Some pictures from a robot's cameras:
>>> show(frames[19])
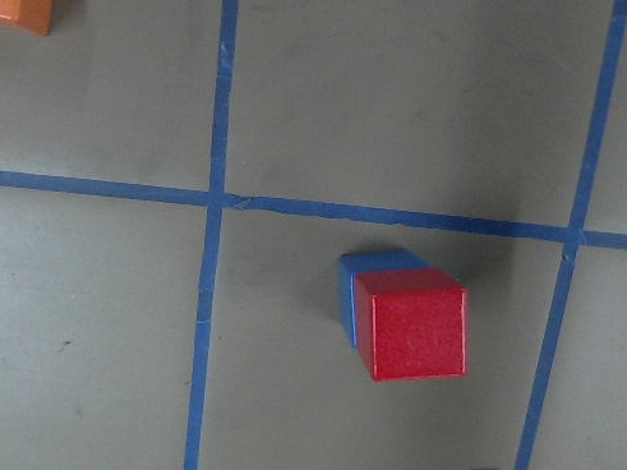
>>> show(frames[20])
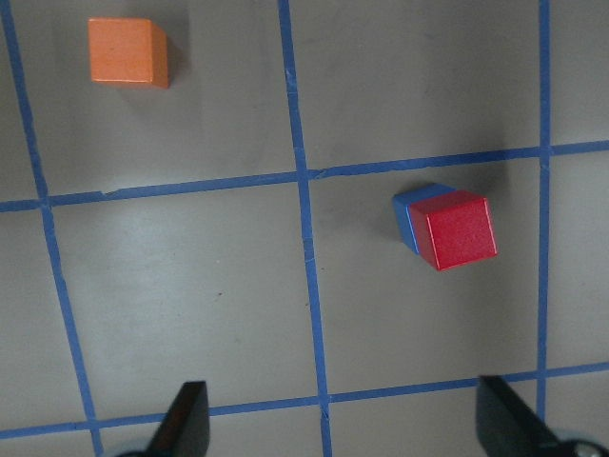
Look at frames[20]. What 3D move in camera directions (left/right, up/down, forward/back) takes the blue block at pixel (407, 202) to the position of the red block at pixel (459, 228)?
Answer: 2.8 cm to the right, 2.3 cm down, 5.1 cm back
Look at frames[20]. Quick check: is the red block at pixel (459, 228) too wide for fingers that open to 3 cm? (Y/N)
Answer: Y
